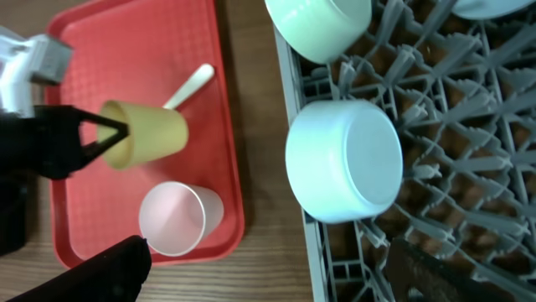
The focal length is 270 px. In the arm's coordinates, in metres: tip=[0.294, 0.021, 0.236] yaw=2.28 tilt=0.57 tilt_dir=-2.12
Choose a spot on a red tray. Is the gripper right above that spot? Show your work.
Red tray: pixel (142, 41)
Spot straight below the gripper: (298, 209)
Offset right in the picture ≈ -0.240 m
Offset up in the picture ≈ 0.233 m
Picture right, in the arm's axes = (cos(yaw), sin(yaw)) = (cos(2.28), sin(2.28)) = (-0.651, 0.759)
Picture up, in the arm's axes = (-sin(yaw), cos(yaw)) = (-0.759, -0.651)
Move = offset right × picture right + offset up × picture up = -0.240 × (-0.651, 0.759) + 0.233 × (-0.759, -0.651) = (-0.021, -0.334) m
Target = tip + move = (0.294, 0.021) + (-0.021, -0.334) = (0.273, -0.313) m
Length of the move = √((-0.021)² + (-0.334)²) = 0.335 m
Lined up (within 0.02 m)? 0.335 ≥ 0.02, so no
